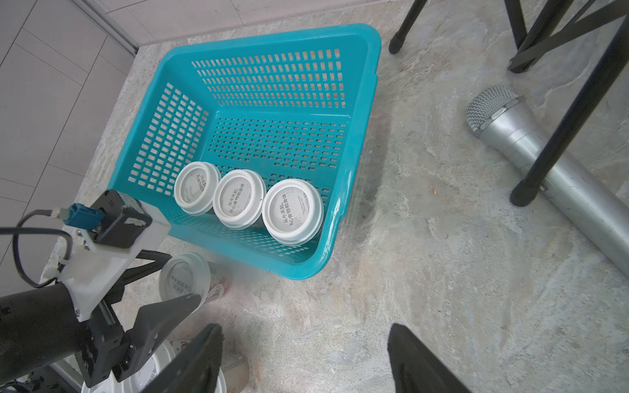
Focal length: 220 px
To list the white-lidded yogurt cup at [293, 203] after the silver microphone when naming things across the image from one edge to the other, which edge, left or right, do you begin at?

right

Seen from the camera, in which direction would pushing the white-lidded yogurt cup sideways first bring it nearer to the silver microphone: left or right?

right

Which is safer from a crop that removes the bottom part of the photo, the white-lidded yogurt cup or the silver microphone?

the silver microphone

